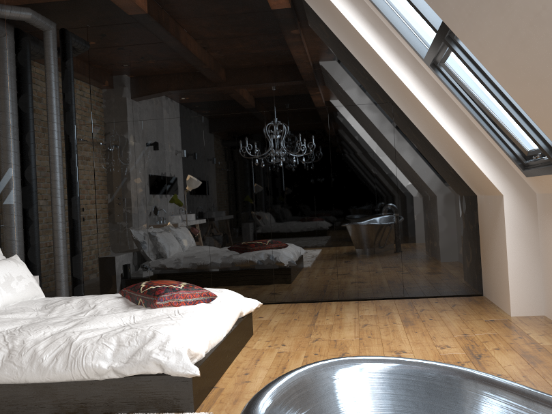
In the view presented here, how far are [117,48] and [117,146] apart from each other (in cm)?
106

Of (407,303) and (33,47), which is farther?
(33,47)

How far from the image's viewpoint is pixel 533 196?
4913 mm

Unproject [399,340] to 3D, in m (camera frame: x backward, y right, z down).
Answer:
(-4.38, 0.89, 0.97)

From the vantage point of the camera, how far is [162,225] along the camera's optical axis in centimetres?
646

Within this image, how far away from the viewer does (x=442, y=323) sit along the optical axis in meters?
4.86

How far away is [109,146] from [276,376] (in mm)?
3737

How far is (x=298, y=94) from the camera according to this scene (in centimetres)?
625

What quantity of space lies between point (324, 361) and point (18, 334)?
2359mm

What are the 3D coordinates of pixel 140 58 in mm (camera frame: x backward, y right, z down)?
(-6466, -1443, -1583)

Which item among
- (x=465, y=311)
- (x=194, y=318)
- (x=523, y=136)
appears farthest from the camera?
(x=465, y=311)

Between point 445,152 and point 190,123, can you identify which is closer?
point 445,152

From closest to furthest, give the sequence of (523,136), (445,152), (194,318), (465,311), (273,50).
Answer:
(194,318) → (523,136) → (465,311) → (445,152) → (273,50)

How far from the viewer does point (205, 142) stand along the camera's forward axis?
252 inches

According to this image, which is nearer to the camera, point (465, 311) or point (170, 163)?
point (465, 311)

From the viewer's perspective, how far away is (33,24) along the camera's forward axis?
6.08 meters

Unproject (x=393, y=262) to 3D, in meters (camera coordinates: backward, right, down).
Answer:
(-6.15, 1.20, 0.56)

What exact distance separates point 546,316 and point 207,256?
3.31m

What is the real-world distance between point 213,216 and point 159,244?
661 mm

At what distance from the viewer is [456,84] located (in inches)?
184

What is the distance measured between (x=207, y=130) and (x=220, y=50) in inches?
33.6

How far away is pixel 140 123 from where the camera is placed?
21.3 feet

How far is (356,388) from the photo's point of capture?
167 cm
